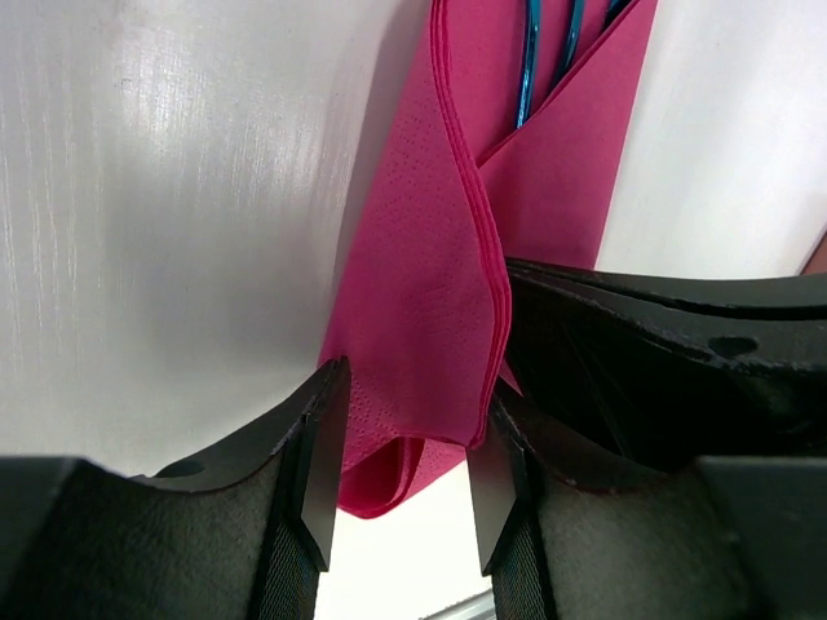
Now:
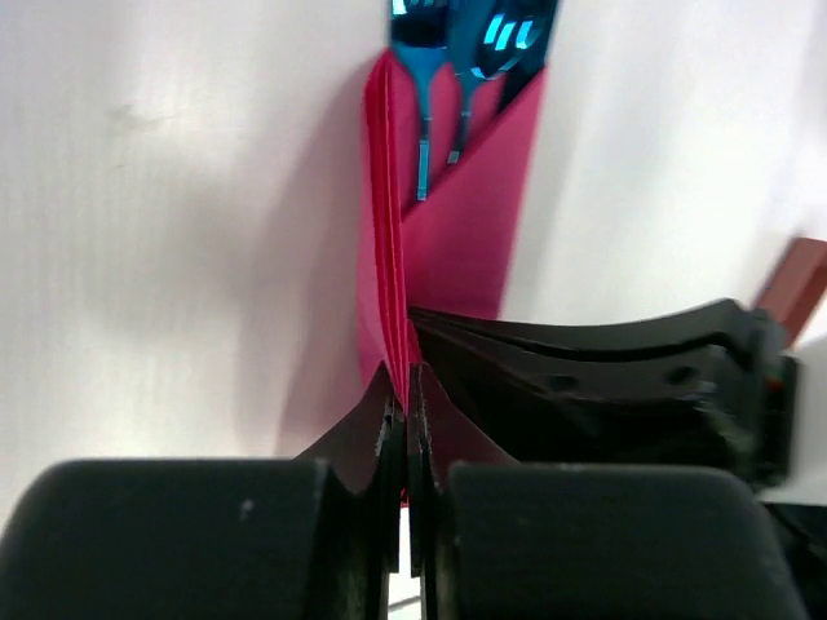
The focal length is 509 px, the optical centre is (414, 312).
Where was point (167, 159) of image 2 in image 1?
[186, 72]
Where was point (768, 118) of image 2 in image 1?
out of view
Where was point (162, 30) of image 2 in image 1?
out of view
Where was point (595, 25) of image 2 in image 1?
out of view
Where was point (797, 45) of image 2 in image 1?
out of view
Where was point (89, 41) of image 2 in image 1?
out of view
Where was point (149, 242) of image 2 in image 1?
[163, 185]
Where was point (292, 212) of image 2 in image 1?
[340, 151]
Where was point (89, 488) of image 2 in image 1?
on the gripper
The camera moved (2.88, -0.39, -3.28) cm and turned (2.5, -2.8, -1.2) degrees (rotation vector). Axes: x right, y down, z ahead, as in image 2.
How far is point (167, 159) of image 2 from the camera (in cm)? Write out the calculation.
In image 1: (186, 72)
Lens distortion: small
Corrected for the turn = (186, 72) rotated by (-2.5, 2.8, 1.2) degrees = (224, 99)
Parallax in y = 99 - 159 = -60 px
Pixels from centre = 99 - 312 = -213 px
Depth = (focal length · move down - pixels from centre · move ahead) / parallax = (509 · (-0.39) - (-213) · (-3.28)) / (-60) = (-198.51 - 698.64) / (-60) = -897.15 / (-60) = 15.0 cm
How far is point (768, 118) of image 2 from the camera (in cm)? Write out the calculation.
In image 1: out of view, so can't triangulate
Depth ≈ 29.7 cm
